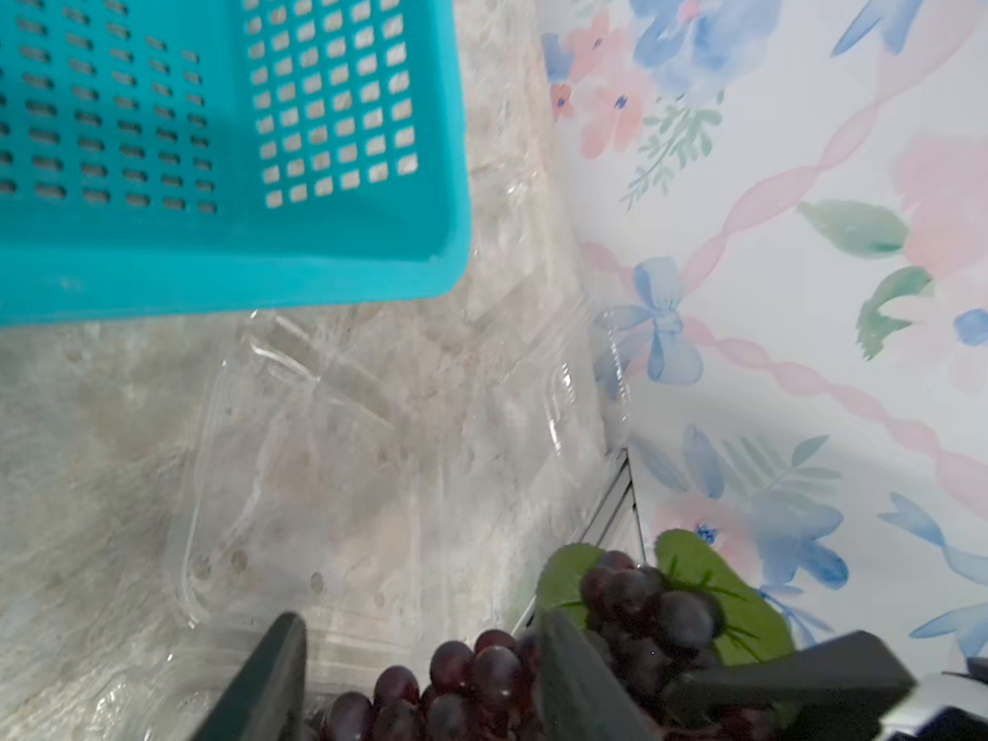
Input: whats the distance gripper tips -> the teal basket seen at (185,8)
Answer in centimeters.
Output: Around 25.0 cm.
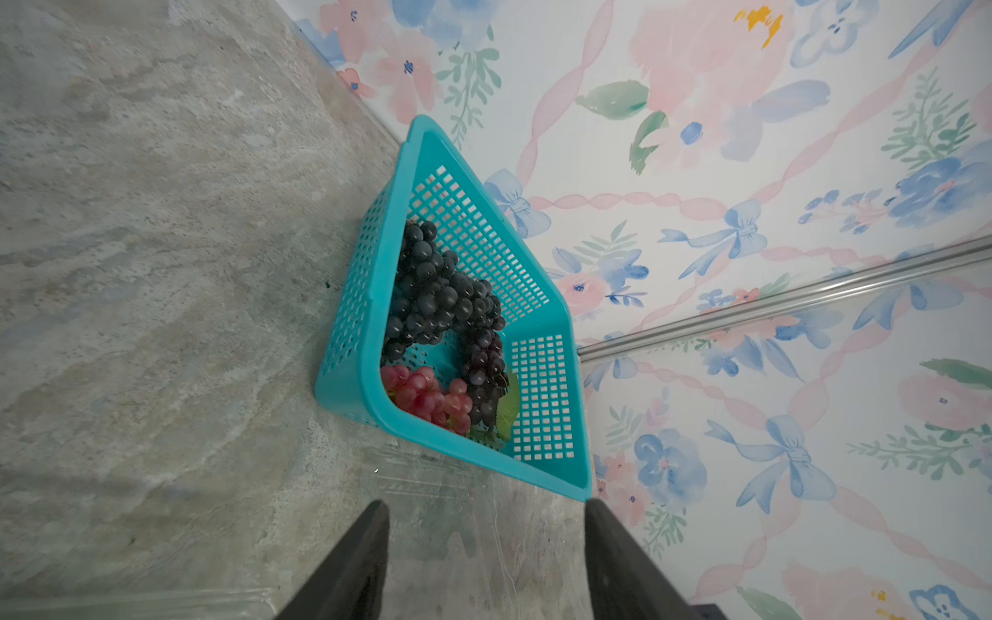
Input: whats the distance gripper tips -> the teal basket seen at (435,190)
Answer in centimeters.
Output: Around 31.3 cm.
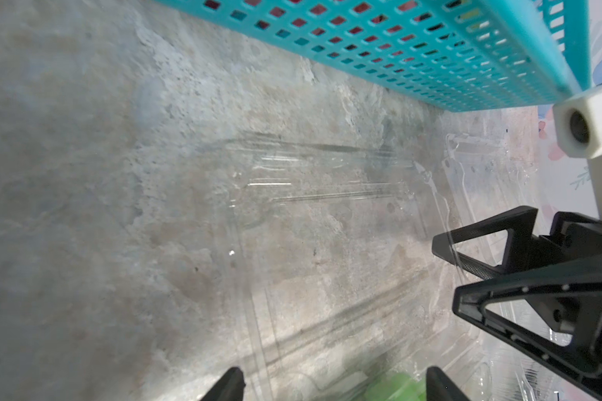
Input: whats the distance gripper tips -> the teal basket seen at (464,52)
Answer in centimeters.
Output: Around 15.4 cm.
